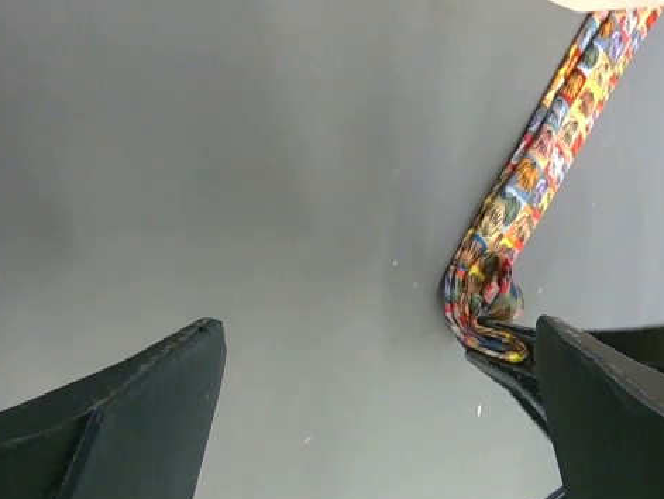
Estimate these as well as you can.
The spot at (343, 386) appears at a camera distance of 26.7 cm.
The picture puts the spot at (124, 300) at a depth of 19.0 cm.
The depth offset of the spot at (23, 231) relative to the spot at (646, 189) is -27.6 cm.
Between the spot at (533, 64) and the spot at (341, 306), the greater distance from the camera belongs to the spot at (533, 64).
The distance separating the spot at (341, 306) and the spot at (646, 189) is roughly 32.9 cm.
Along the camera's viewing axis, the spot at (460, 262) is 29.0 cm out.
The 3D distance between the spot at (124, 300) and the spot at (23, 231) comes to 3.9 cm.
